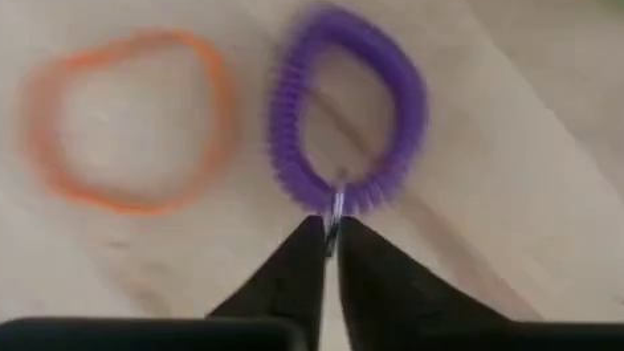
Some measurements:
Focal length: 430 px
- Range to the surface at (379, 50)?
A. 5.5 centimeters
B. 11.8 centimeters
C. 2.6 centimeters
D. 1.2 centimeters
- B. 11.8 centimeters
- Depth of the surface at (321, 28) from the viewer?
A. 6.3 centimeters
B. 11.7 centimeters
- B. 11.7 centimeters
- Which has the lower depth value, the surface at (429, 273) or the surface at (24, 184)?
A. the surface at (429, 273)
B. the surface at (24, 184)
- A. the surface at (429, 273)
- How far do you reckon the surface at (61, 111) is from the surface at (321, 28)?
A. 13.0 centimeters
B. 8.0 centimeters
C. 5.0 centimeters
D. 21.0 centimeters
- B. 8.0 centimeters
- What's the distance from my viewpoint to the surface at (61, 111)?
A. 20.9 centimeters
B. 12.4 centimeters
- B. 12.4 centimeters
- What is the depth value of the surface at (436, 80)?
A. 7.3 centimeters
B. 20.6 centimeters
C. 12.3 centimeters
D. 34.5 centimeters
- C. 12.3 centimeters
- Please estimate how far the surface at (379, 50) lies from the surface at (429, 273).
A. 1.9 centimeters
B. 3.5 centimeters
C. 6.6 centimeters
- C. 6.6 centimeters
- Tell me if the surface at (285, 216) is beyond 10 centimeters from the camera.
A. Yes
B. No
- A. Yes
